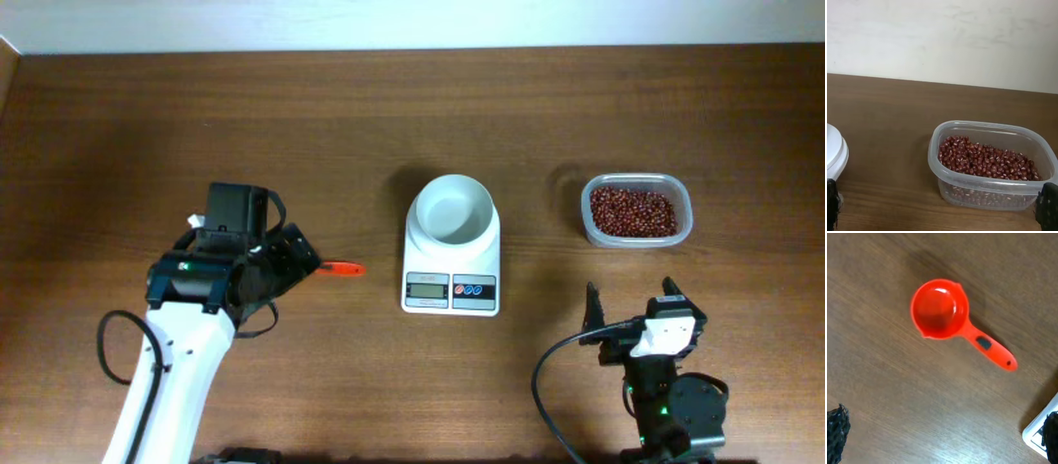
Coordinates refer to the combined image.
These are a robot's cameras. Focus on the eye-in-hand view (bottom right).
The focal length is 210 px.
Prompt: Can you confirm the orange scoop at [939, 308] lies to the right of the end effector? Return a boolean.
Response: False

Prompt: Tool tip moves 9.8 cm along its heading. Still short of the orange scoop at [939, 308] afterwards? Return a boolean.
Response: True

